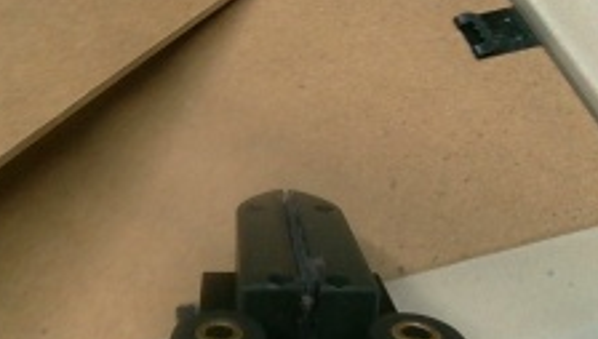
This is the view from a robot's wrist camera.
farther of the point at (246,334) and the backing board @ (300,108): the backing board @ (300,108)
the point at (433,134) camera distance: 15.1 cm
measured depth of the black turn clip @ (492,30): 17.9 cm
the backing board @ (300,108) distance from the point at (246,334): 9.8 cm
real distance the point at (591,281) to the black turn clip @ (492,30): 8.7 cm
